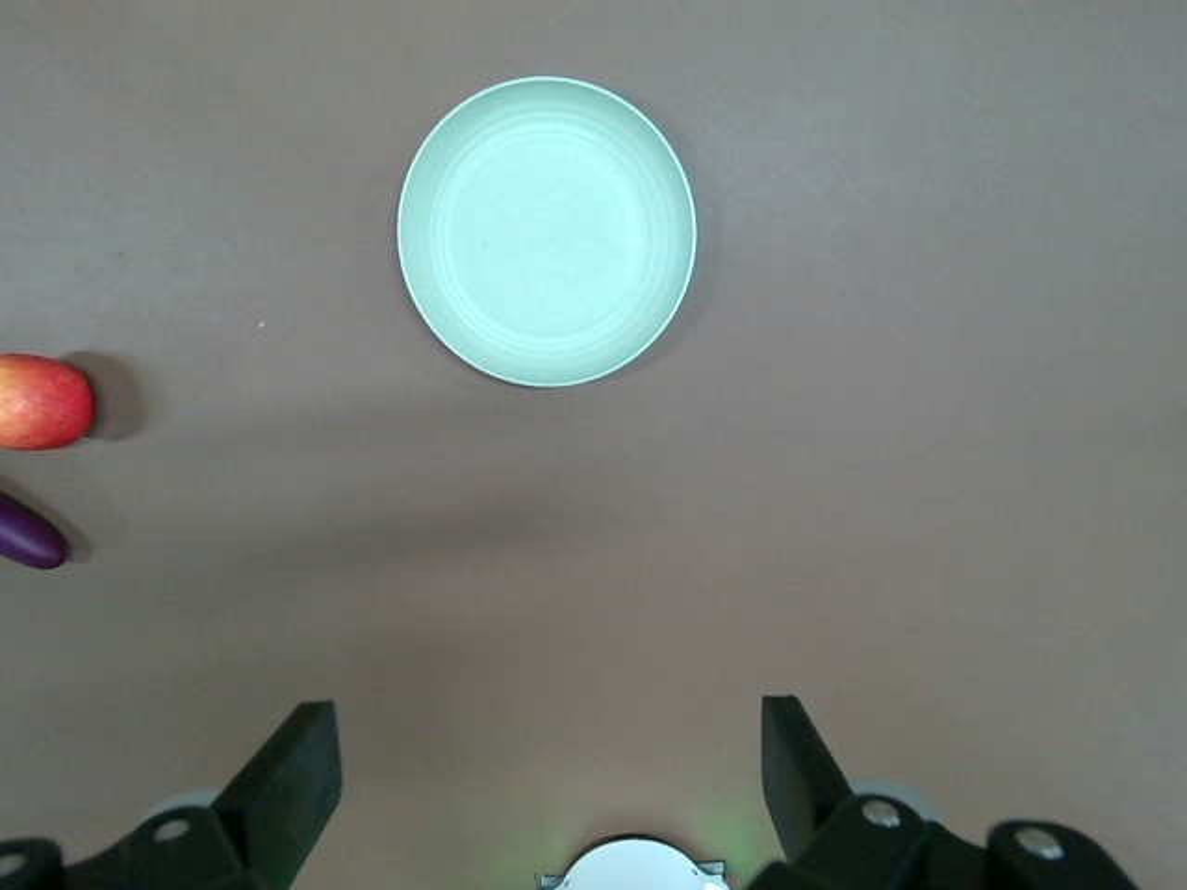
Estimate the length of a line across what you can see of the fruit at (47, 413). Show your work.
Physical span: about 6.8 cm
Edges: (47, 358), (47, 447)
Span in pixels = 447 - 358 = 89 px
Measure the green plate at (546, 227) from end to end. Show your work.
Physical span: about 22.6 cm
Edges: (546, 78), (546, 386)
Span in pixels = 386 - 78 = 308 px
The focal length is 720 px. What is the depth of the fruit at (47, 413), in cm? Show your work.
Depth = focal length * physical span / span in pixels = 720 * 6.8 / 89 = 55.0 cm
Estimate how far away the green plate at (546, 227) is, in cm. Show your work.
Depth = focal length * physical span / span in pixels = 720 * 22.6 / 308 = 52.8 cm
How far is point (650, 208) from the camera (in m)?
0.55
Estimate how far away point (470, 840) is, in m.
0.69
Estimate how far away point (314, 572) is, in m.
0.63
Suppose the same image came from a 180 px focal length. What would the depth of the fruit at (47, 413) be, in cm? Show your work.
Depth = focal length * physical span / span in pixels = 180 * 6.8 / 89 = 13.8 cm
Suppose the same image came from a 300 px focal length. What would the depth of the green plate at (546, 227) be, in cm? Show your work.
Depth = focal length * physical span / span in pixels = 300 * 22.6 / 308 = 22.0 cm
